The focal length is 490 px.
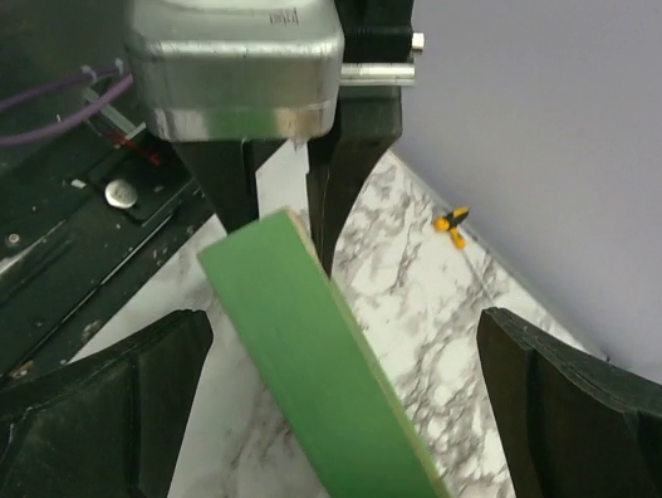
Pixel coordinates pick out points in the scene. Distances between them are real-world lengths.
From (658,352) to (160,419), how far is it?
0.928m

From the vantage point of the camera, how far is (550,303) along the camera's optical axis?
0.816m

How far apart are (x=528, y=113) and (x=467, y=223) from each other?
207 mm

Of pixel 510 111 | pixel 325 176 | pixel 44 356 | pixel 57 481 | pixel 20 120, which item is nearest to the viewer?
pixel 57 481

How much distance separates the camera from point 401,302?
0.630 m

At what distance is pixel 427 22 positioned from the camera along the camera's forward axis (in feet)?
2.021

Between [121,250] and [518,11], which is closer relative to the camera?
[121,250]

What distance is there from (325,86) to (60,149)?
0.470 m

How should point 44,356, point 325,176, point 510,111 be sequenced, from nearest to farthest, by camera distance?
1. point 325,176
2. point 44,356
3. point 510,111

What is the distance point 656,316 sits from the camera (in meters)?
0.753

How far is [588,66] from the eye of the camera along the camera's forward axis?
55.8 centimetres

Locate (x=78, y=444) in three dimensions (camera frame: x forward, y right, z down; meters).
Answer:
(0.085, -0.043, 0.033)

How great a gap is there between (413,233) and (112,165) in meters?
0.386

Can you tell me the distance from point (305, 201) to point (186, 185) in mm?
146

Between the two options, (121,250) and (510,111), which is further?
(510,111)

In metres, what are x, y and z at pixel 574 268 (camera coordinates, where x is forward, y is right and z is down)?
(0.763, 0.389, 0.031)

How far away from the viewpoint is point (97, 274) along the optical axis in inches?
18.39

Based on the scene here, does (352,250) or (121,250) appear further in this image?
(352,250)

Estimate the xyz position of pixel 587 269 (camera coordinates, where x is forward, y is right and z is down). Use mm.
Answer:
(753, 405, 33)

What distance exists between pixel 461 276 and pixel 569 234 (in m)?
0.183

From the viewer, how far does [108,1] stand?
1.895ft

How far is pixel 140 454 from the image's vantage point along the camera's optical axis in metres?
0.107

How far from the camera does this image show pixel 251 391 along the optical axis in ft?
1.620
